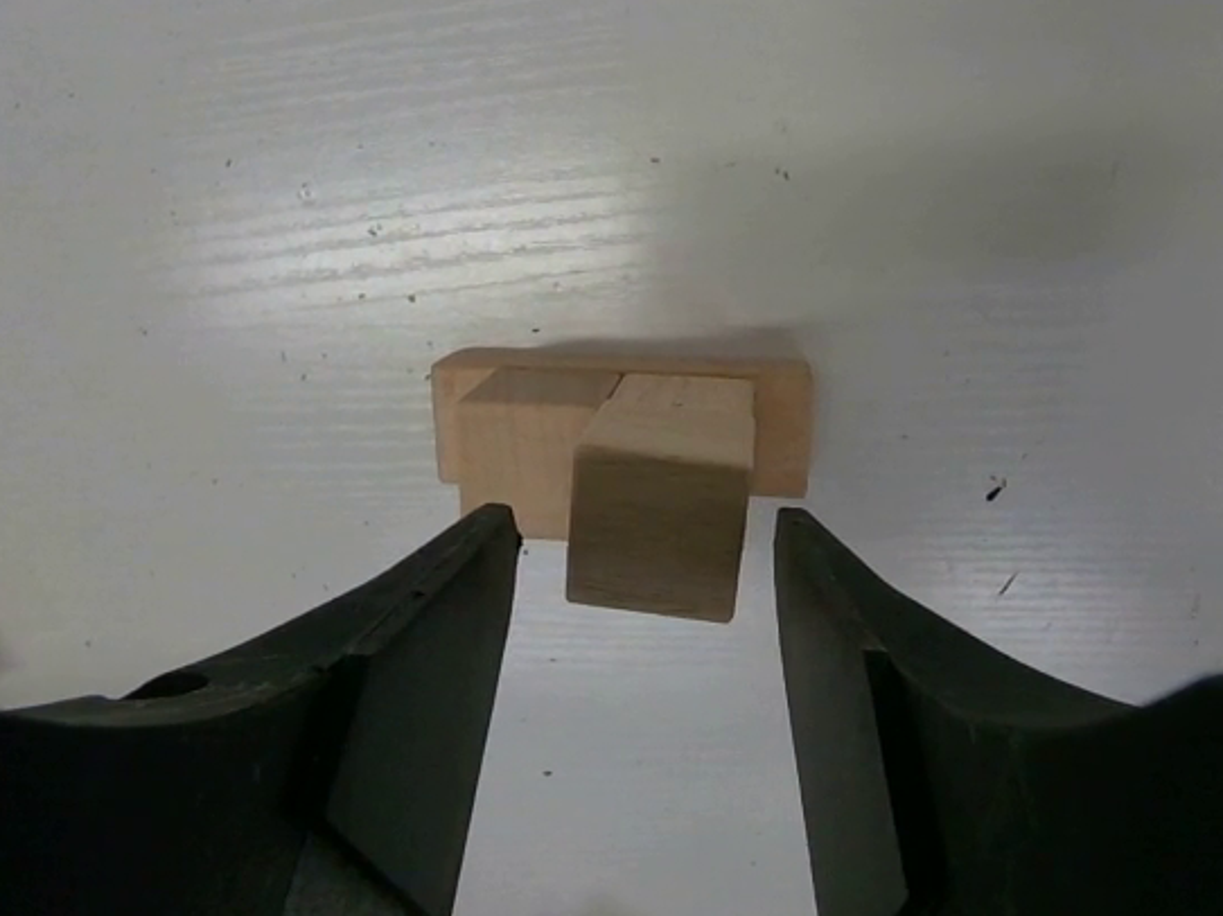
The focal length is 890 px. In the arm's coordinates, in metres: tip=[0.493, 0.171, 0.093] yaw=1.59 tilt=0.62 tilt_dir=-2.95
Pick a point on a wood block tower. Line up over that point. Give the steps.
Wood block tower: pixel (619, 432)
Going straight down, the gripper lands at: (642, 526)
Gap right in the image ≈ -0.005 m
Gap up in the image ≈ 0.014 m
Image right, in the arm's axes = (cos(yaw), sin(yaw)) = (cos(1.59), sin(1.59)) = (-0.019, 1.000)
Image up, in the arm's axes = (-sin(yaw), cos(yaw)) = (-1.000, -0.019)
Move = gap right · image right + gap up · image up = -0.005 · (-0.019, 1.000) + 0.014 · (-1.000, -0.019) = (-0.014, -0.005) m
Target = tip + move = (0.493, 0.171) + (-0.014, -0.005) = (0.479, 0.166) m
Length of the move = √((-0.014)² + (-0.005)²) = 0.015 m
Lined up to begin with (within 0.02 m)? 0.015 < 0.02, so yes
